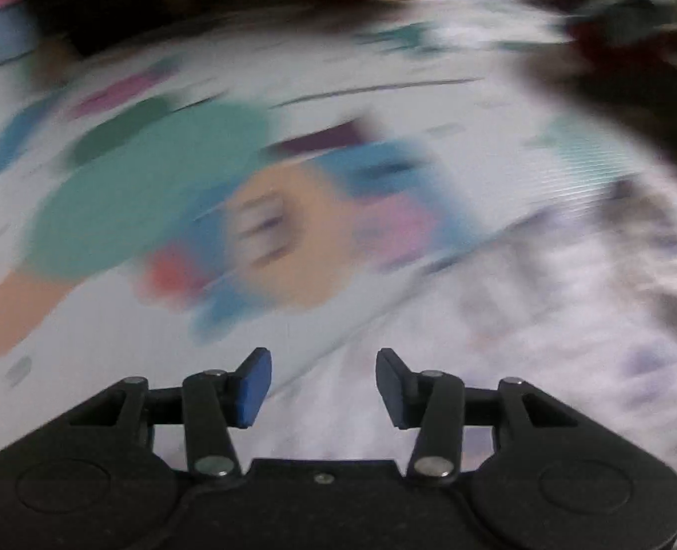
<question>Depth-wise, the surface at (x=528, y=270) or the surface at (x=73, y=167): which comes first?</question>
<answer>The surface at (x=528, y=270).</answer>
<question>So is the surface at (x=103, y=221) further from the camera than 50 cm, would you say? Return a boolean.</question>
<answer>False</answer>
<question>How much distance separates the camera from the surface at (x=50, y=169)?</question>
<answer>41.0 cm.</answer>
<question>Let me know the depth of the surface at (x=337, y=257).</question>
<answer>29.6 cm.</answer>
<question>Could you estimate how far the surface at (x=264, y=248) is from the camera?</question>
<answer>30.4 cm.</answer>
<question>Tell me the distance from the viewpoint to the surface at (x=85, y=146).</question>
<answer>43.4 cm.</answer>
<question>Work out how far the surface at (x=85, y=146) is from the surface at (x=264, y=248).</question>
<answer>37.7 cm.</answer>
